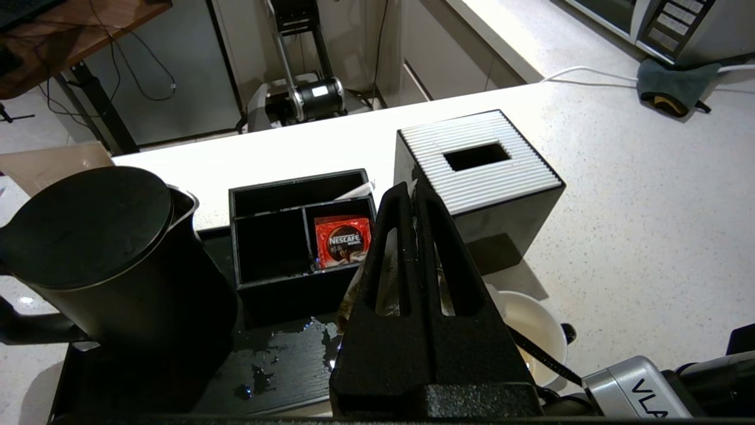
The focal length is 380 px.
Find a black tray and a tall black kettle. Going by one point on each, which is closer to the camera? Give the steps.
Black tray: pixel (268, 378), depth ≈ 40.1 cm
Tall black kettle: pixel (101, 245), depth ≈ 27.9 cm
Depths: 27.9 < 40.1
Answer: tall black kettle
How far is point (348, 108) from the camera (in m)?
1.617
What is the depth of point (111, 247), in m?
0.278
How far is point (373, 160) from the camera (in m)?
0.606
